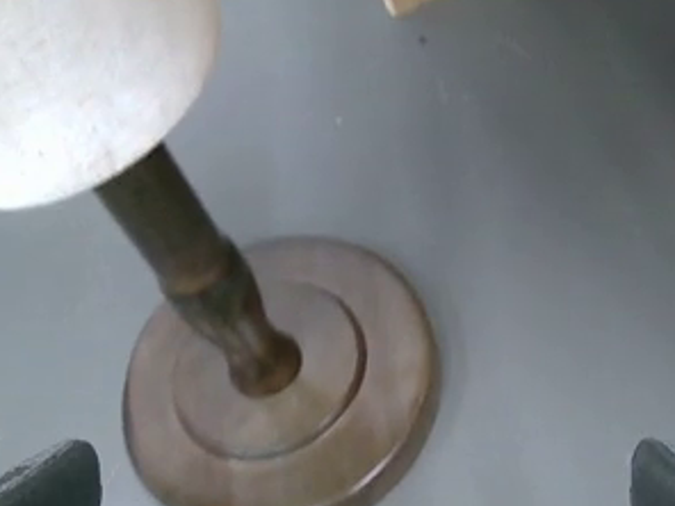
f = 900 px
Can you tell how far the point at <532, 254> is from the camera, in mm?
437mm
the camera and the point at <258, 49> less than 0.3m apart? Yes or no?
no
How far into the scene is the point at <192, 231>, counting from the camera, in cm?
32.0cm
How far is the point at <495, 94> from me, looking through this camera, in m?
0.506m
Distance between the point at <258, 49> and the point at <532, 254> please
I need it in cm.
24.3cm
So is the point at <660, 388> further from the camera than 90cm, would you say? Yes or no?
no
